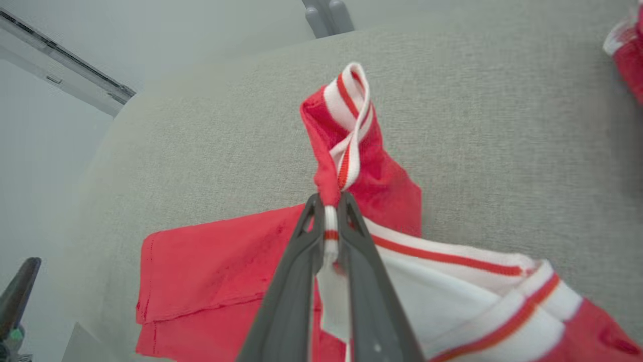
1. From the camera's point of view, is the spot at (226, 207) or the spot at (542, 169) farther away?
spot at (226, 207)
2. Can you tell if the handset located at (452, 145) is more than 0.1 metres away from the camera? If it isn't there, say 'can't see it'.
can't see it
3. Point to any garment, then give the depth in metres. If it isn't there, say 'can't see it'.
(211, 272), 0.242 metres
